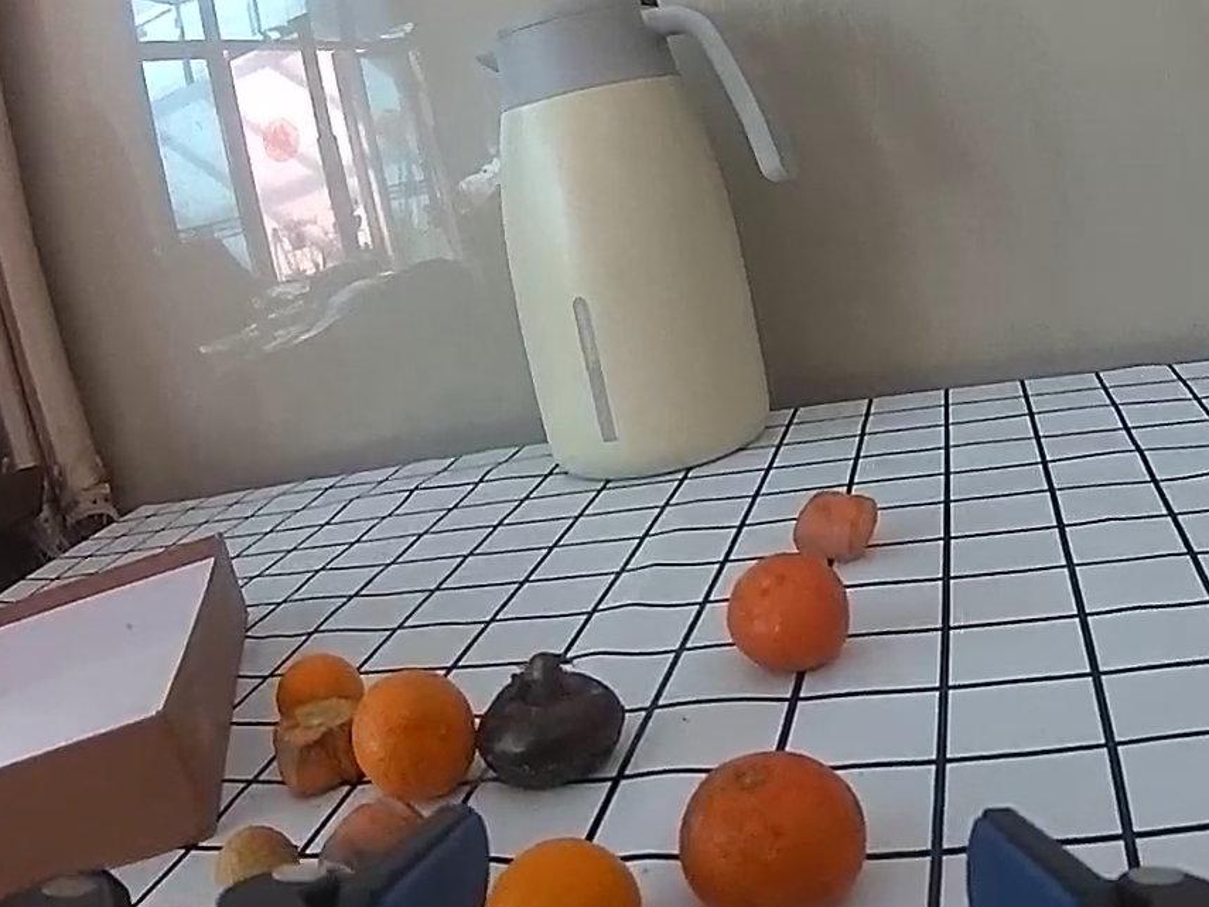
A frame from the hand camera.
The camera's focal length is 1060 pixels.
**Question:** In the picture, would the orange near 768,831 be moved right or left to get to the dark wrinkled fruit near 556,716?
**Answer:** left

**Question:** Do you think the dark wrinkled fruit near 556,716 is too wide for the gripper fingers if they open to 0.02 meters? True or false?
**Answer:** True.

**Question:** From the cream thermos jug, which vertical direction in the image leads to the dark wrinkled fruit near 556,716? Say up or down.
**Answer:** down

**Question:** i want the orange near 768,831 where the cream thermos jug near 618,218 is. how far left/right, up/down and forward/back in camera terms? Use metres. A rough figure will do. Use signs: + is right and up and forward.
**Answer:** [-0.07, 0.24, 0.31]

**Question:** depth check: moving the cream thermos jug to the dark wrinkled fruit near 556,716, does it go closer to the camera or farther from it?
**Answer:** closer

